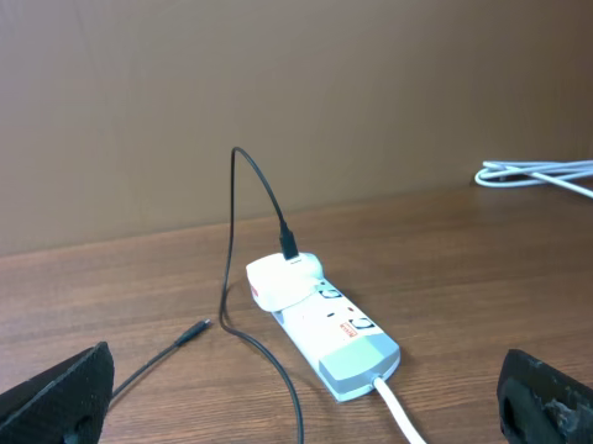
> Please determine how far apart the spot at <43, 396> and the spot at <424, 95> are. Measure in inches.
I'd say 23.6 in.
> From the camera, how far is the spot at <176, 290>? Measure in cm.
About 48.1 cm from the camera.
